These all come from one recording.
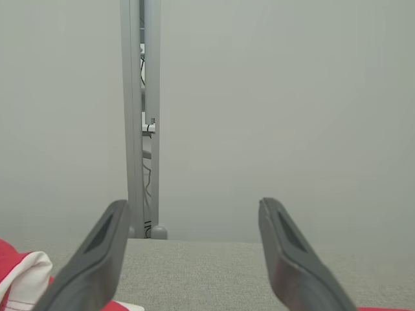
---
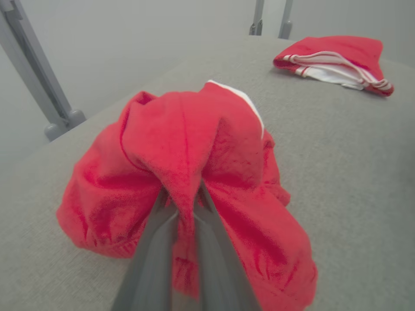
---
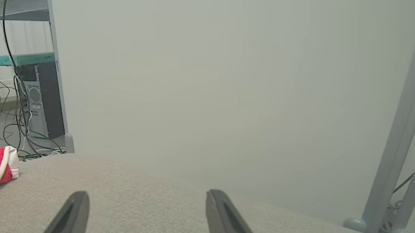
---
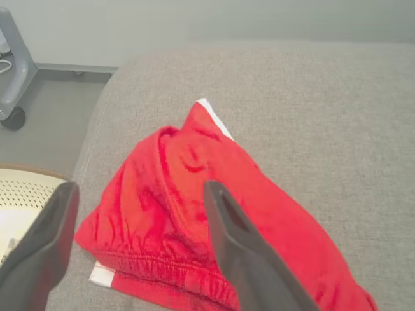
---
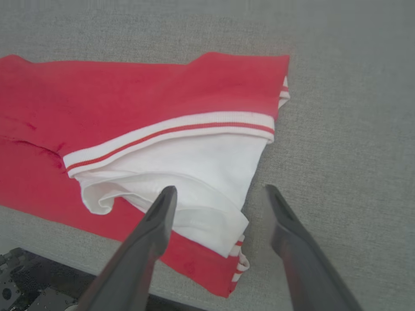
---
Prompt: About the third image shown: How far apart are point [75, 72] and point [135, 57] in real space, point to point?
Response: Just about 287 mm.

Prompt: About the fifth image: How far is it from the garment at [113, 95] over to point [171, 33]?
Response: roughly 72 mm

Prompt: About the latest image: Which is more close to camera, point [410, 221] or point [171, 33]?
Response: Point [410, 221] is in front.

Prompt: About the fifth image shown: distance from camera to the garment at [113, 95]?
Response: The camera is 177 mm from the garment at [113, 95].

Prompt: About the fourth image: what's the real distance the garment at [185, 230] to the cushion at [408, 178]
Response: Around 192 mm, point to point.

